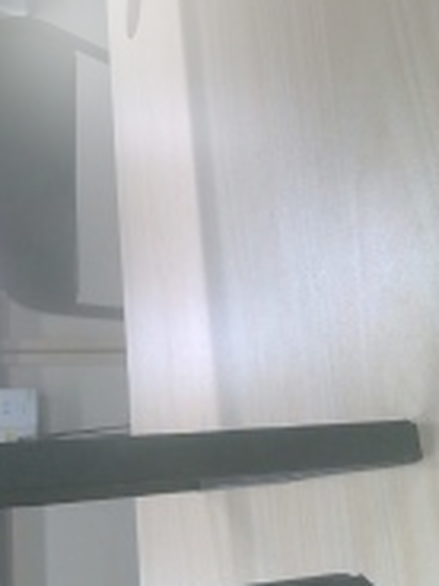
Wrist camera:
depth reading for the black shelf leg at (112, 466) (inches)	7
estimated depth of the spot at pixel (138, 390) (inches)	21
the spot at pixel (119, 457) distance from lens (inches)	7
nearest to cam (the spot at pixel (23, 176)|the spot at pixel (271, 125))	spot at pixel (271, 125)
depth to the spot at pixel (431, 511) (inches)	8
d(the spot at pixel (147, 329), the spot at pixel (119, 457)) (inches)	13
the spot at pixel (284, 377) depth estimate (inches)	12
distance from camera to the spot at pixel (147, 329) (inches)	20
